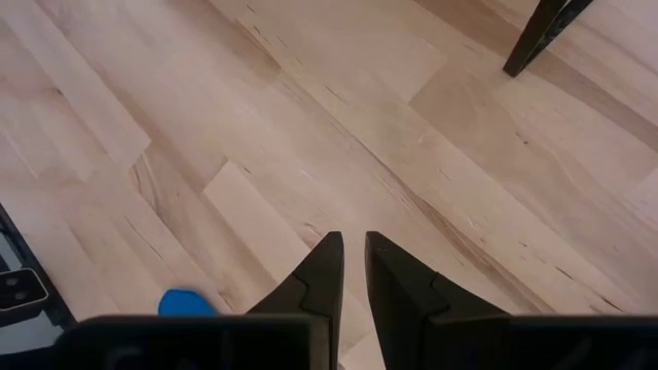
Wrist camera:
camera view, up or down, to get the fingers pointed at the blue cloth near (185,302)
(1) up
(2) down
2
What left-right shift would put the TCP in line with the blue cloth?
(1) 14.0 cm to the left
(2) 14.0 cm to the right
1
How far in front of the end effector tip, along its axis, is the blue cloth?
(1) 61.7 cm
(2) 30.3 cm
(3) 14.9 cm
(4) 125.6 cm
3
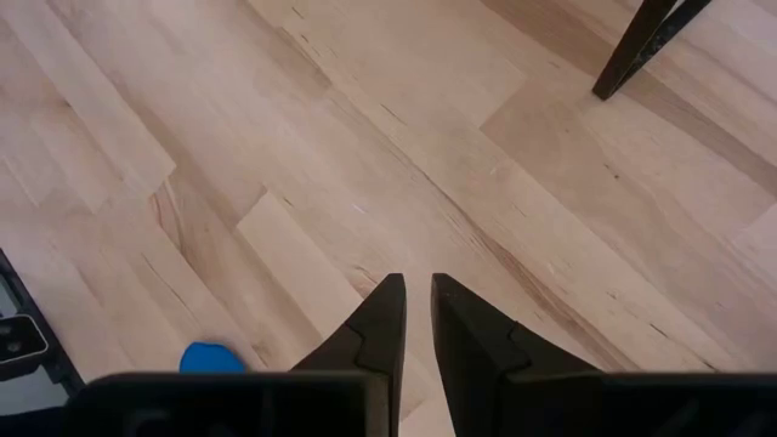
camera view, up or down, to get the fingers pointed at the shelf leg near (637,45)
(1) up
(2) down
1
What left-right shift would put the TCP in line with the shelf leg near (637,45)?
(1) 10.8 cm to the right
(2) 10.8 cm to the left
1
How far in front of the end effector tip, along its axis, is the shelf leg near (637,45)?
(1) 19.2 cm
(2) 10.5 cm
2
